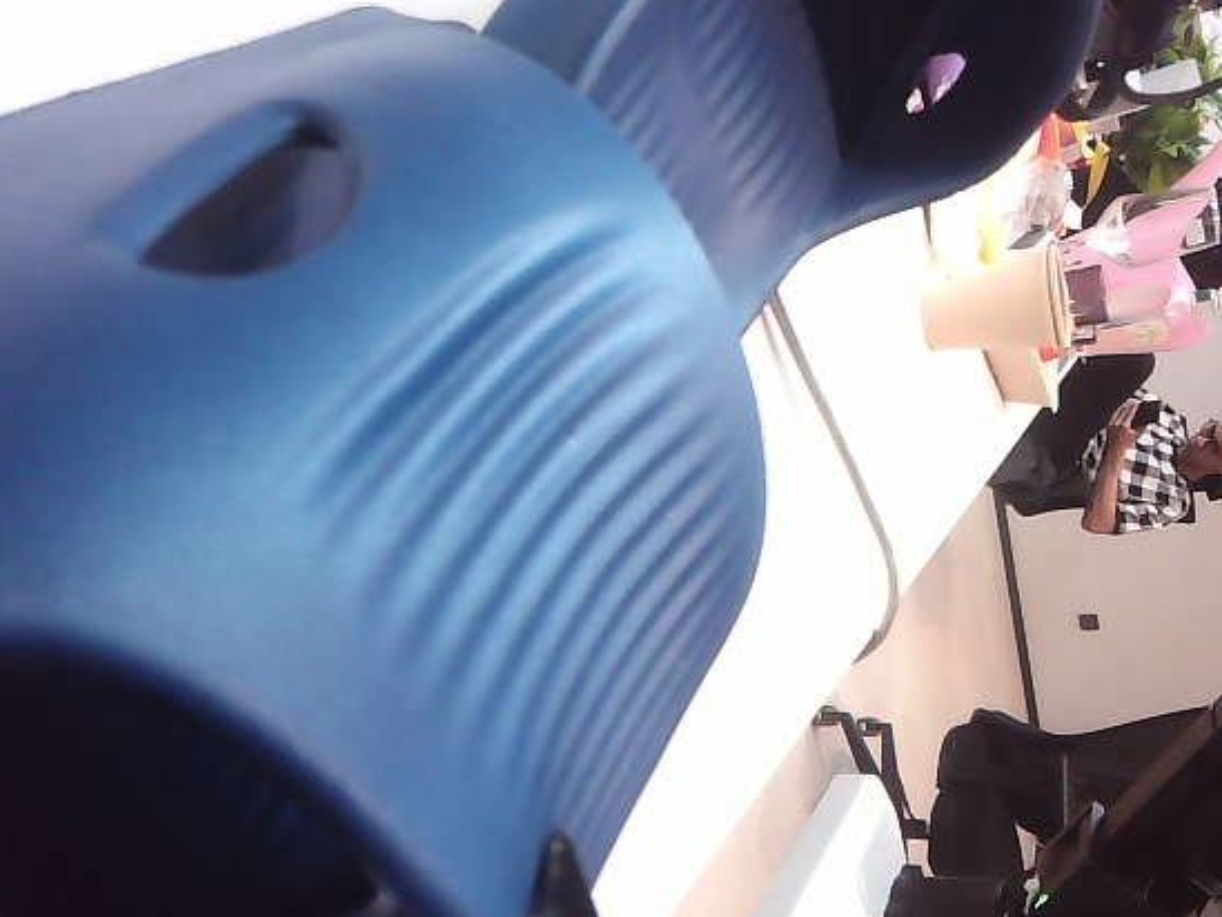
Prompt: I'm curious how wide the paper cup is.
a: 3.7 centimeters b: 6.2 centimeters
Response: b

